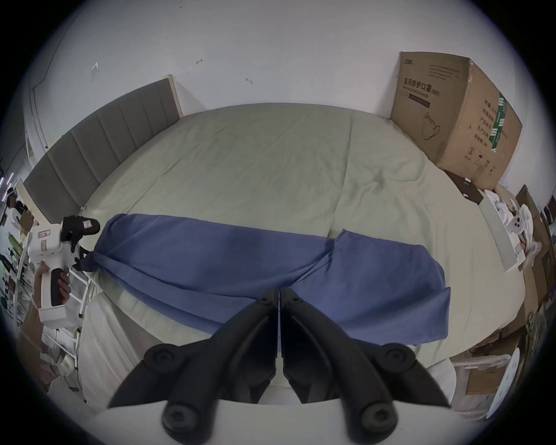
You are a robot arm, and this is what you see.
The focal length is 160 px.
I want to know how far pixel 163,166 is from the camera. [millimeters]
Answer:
442 mm.
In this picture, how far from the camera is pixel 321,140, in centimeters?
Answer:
46.6 cm.
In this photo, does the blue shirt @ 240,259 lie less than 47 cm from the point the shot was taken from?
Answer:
Yes.
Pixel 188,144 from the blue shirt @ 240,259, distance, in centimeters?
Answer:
54.6 cm.
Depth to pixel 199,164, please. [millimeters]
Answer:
415 mm.
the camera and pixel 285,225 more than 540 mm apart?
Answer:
No.
